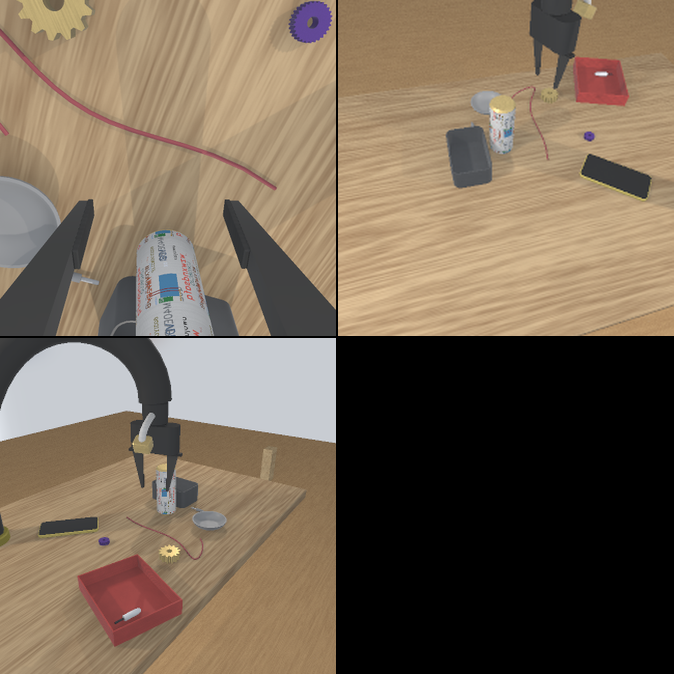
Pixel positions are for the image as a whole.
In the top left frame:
Report the depth difference of the plug at (81, 278) with respect to the gear at (318, 23).

81 mm

The can at (169, 287) to the gear at (318, 23), how far?

207 mm

Looking at this photo, what's the depth of the bowl at (1, 220)?

274 mm

From this vantage point, how far off is pixel (100, 67)?

231 mm

What's the z-distance of pixel (232, 55) from the camera?

236 mm

What's the camera depth reading for the can at (169, 287)?

230 mm

